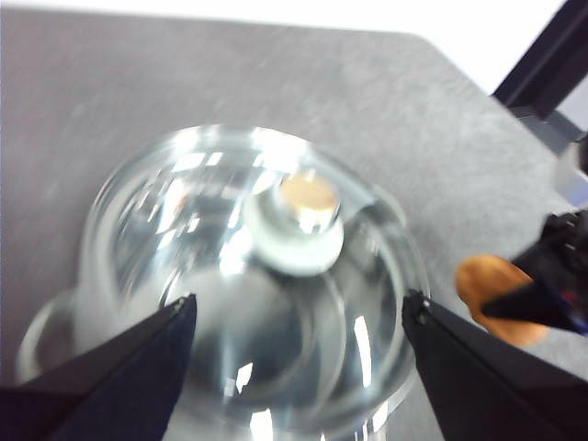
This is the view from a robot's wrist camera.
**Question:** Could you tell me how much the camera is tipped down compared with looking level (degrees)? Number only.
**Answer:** 46

